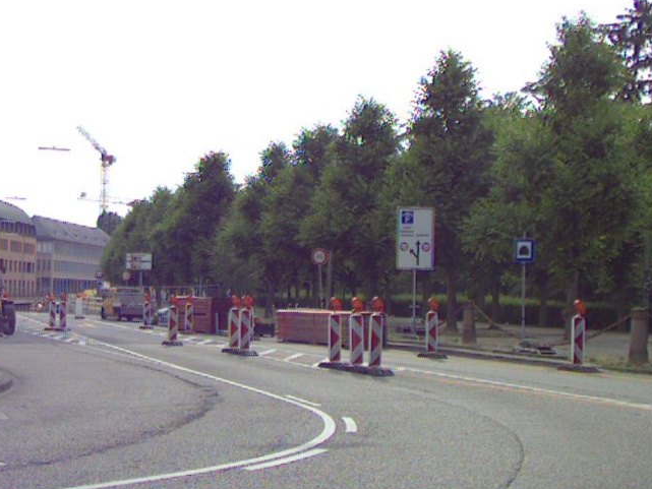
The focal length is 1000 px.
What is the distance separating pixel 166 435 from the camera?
1001 cm

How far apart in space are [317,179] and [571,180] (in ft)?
51.5

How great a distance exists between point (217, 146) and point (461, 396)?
62.1m

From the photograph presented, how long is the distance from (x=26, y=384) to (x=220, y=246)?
177 ft

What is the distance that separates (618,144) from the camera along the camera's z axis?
37057mm

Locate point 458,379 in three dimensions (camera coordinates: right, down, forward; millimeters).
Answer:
(2240, 2325, 18925)

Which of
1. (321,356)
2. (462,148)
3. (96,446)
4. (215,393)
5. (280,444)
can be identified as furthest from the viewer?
(462,148)

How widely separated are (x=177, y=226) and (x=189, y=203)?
5.98ft

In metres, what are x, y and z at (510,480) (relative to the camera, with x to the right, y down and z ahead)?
(1.39, 1.80, 8.46)

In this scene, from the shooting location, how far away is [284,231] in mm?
55082

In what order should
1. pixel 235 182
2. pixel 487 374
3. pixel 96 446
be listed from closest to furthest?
pixel 96 446, pixel 487 374, pixel 235 182

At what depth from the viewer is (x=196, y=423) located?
36.6ft

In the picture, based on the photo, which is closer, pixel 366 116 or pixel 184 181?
pixel 366 116

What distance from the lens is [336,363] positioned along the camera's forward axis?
72.2 feet

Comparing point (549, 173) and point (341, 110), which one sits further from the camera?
point (341, 110)

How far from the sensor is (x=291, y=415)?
1259 centimetres

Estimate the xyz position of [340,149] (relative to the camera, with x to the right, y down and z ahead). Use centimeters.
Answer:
(47, -434, 4987)

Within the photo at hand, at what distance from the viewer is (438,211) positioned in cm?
4162

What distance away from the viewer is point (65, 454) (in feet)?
28.4

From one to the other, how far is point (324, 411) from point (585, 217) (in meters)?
25.9

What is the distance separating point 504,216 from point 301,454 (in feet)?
93.3

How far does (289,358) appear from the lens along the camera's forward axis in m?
22.9
